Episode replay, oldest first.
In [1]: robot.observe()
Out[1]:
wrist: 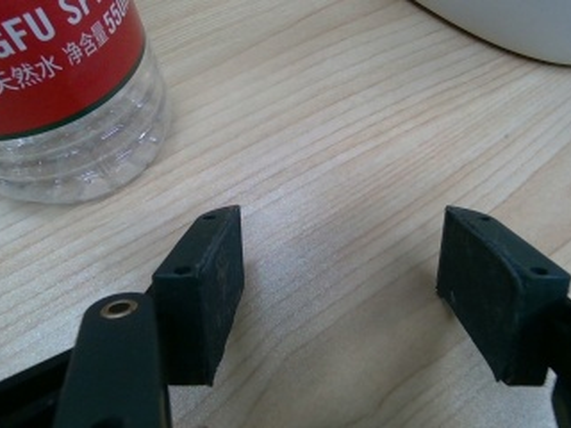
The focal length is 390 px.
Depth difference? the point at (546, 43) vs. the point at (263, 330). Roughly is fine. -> 4 centimeters.
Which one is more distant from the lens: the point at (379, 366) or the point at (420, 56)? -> The point at (420, 56).
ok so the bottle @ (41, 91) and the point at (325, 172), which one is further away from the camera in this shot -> The point at (325, 172).
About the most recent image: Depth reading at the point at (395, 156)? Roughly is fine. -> 13 centimeters.
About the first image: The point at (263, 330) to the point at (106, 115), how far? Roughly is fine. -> 7 centimeters.
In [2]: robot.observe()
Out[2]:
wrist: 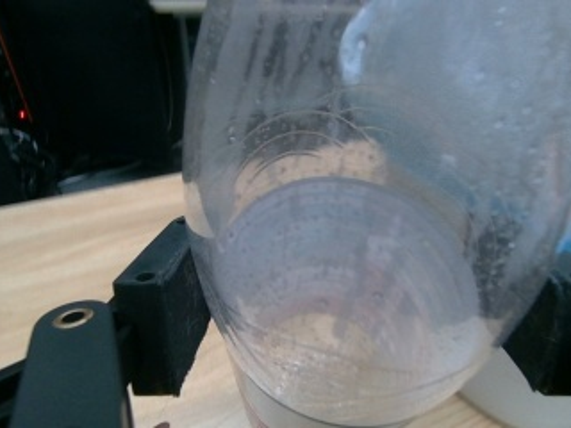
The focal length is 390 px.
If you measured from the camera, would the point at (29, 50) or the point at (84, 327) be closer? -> The point at (84, 327).
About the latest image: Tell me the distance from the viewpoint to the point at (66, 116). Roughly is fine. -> 145 centimeters.
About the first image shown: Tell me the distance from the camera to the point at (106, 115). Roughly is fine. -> 10 centimeters.
